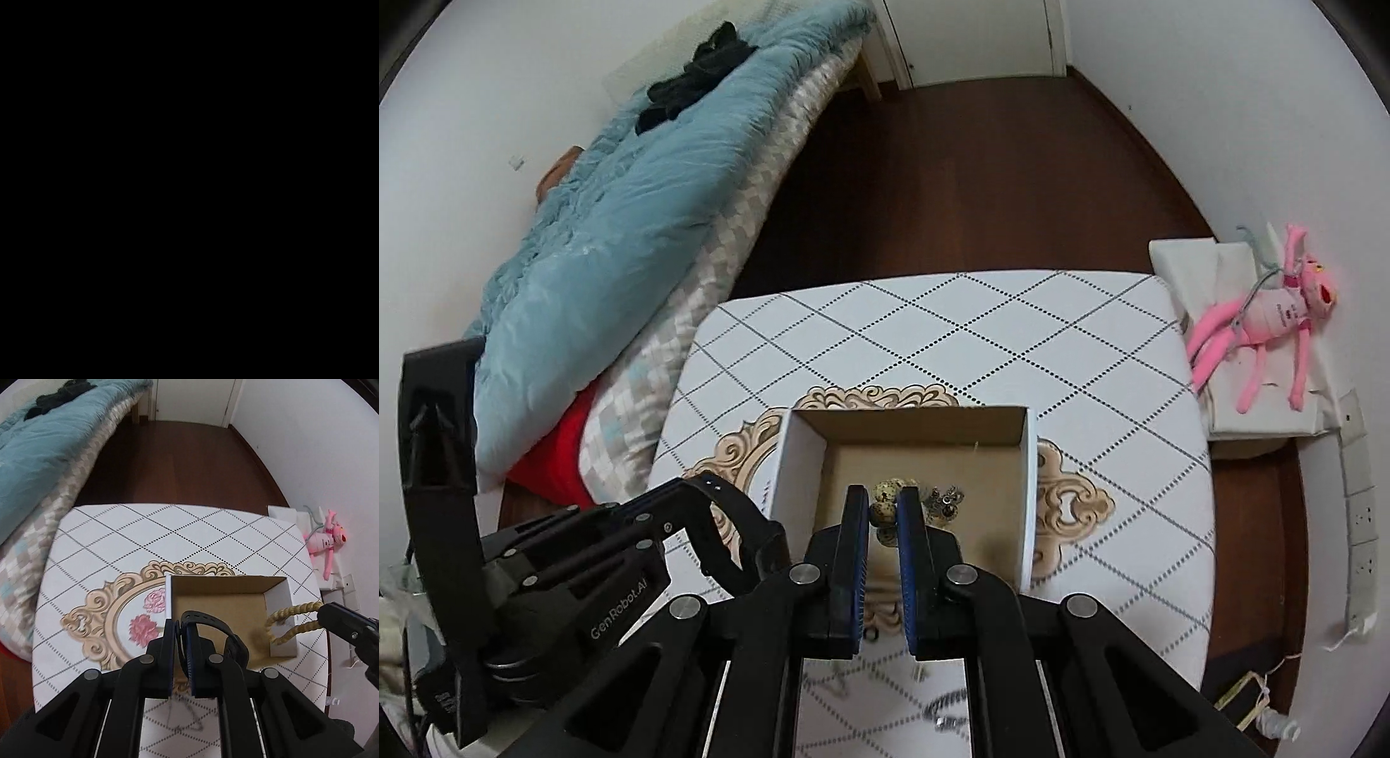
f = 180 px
**Depth to the black watch @ column 206, row 621, please. Measure in millimeters.**
Approx. 129 mm

**Answer this for the image: the open cardboard box @ column 279, row 589 closer to the camera than the spot at pixel column 201, row 695?**
No

**Looking at this photo, is the patterned tablecloth @ column 148, row 542 farther from the camera than the spot at pixel column 176, row 455?**
No

